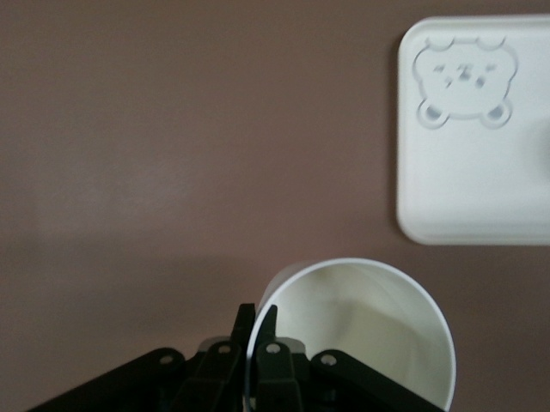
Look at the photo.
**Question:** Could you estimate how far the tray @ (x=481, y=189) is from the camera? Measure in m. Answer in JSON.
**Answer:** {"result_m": 0.334}

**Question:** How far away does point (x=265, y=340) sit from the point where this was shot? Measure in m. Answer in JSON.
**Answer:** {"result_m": 0.128}

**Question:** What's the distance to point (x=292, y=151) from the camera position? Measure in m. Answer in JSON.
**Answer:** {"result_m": 0.344}

